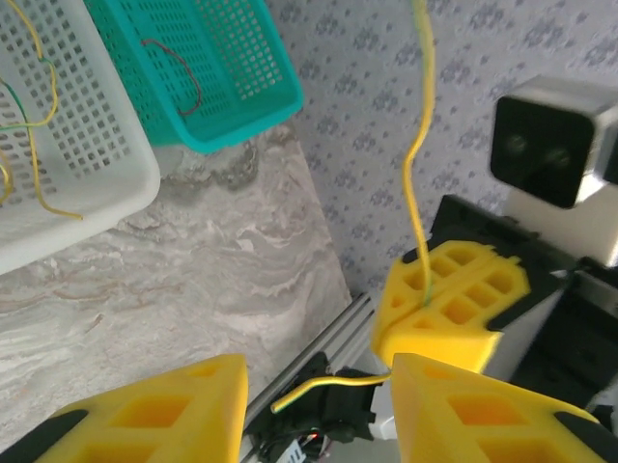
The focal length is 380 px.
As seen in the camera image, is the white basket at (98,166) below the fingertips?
No.
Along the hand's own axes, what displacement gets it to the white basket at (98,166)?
Left by 216 millimetres / down by 29 millimetres / forward by 289 millimetres.
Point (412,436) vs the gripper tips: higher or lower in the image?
Lower.
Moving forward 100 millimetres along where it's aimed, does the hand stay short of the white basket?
Yes.
